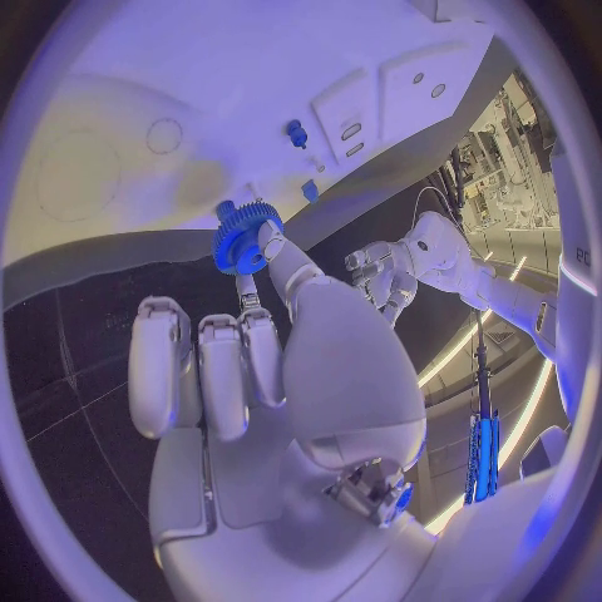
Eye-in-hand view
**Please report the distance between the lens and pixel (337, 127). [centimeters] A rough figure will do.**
about 13 centimeters

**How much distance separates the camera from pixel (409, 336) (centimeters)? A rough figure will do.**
about 103 centimeters

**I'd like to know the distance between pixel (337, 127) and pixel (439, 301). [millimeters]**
about 1318 millimeters

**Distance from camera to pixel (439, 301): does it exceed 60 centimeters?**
yes

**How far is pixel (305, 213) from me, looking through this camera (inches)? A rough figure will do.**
about 13 inches

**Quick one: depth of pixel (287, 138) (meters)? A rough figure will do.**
about 0.13 meters

